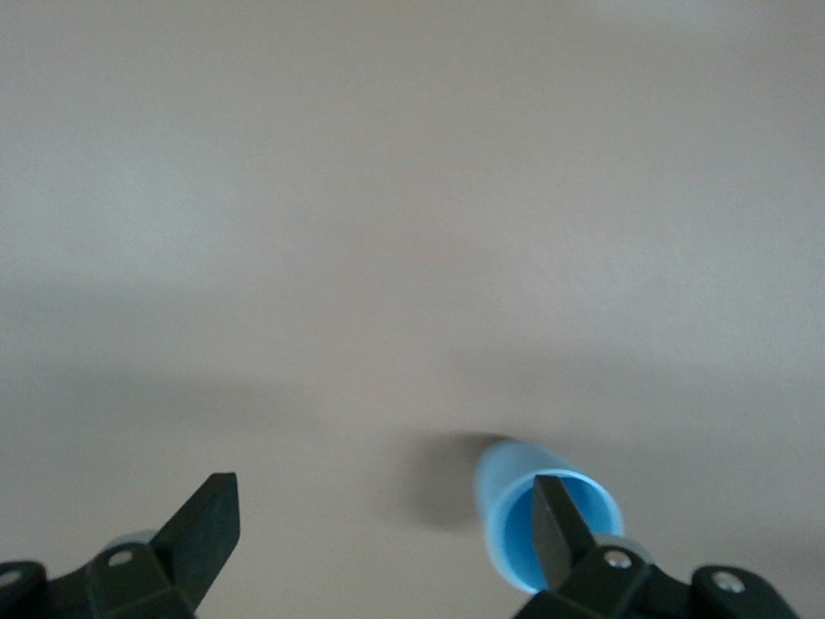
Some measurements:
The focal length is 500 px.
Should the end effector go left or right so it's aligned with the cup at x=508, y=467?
From what I can see, right.

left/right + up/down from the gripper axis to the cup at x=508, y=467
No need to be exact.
The gripper should go 7 cm right and 5 cm down.

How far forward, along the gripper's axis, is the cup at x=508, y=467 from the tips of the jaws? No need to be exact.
Close to 15 cm.

